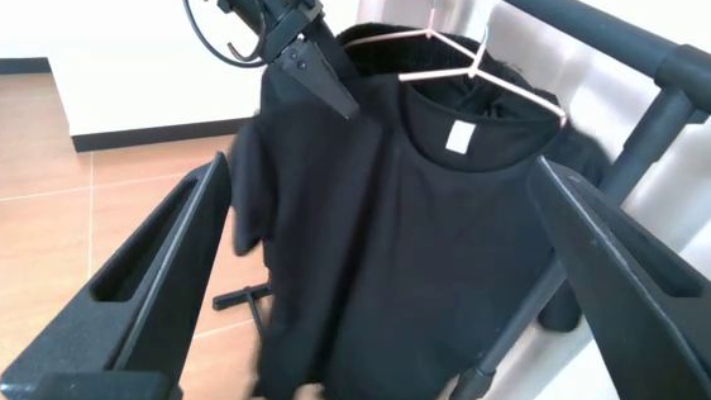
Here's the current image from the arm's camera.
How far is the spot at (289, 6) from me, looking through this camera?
The depth is 0.3 m.
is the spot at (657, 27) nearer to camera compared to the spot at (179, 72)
Yes.
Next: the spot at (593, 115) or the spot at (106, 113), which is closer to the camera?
The spot at (593, 115), it seems.
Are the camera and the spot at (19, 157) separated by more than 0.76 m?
Yes.
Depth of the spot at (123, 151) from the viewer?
About 1.7 m from the camera.
